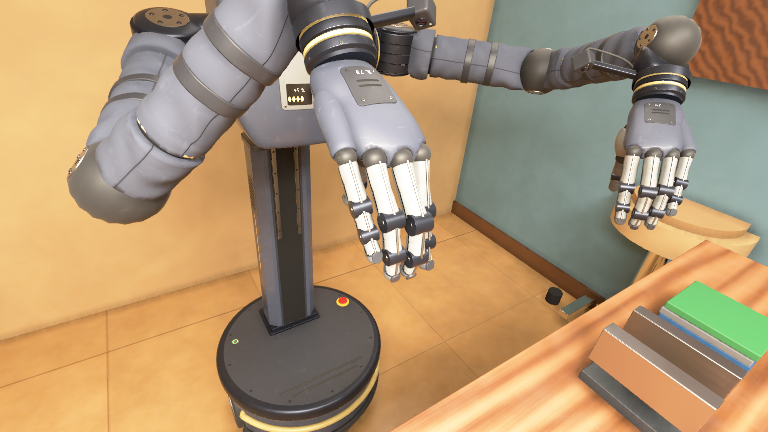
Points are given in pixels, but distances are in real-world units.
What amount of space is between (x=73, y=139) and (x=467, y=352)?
1.67m

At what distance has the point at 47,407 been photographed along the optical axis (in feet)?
4.07

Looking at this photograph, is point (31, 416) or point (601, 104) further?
point (601, 104)

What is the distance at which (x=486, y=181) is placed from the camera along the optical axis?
227.7 cm

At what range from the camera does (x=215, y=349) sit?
1486 mm

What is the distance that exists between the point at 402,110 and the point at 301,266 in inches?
38.25

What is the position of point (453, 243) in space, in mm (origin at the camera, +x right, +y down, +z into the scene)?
(421, 167, 2263)

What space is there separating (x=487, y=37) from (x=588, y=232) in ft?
3.81

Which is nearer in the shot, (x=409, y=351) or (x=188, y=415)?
(x=188, y=415)

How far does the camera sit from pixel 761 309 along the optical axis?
71.9cm

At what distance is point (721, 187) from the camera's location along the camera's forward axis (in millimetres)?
1336

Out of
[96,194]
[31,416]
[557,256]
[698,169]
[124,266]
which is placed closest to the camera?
[96,194]

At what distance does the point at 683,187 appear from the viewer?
456mm

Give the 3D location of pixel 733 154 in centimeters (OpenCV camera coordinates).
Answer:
(120.6, -21.2, 128.9)

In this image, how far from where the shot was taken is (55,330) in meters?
1.50

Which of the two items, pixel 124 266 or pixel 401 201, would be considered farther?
pixel 124 266

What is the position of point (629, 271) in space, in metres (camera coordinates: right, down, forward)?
(1.100, 0.249, 1.674)

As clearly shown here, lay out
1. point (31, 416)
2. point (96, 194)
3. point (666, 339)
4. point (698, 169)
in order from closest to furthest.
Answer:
1. point (96, 194)
2. point (666, 339)
3. point (31, 416)
4. point (698, 169)

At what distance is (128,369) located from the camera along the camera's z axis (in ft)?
4.54

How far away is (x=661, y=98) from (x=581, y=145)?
53.72 inches

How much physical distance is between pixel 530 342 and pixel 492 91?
4.370 ft

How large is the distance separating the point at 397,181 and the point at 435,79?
1871 millimetres

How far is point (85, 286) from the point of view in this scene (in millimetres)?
1522
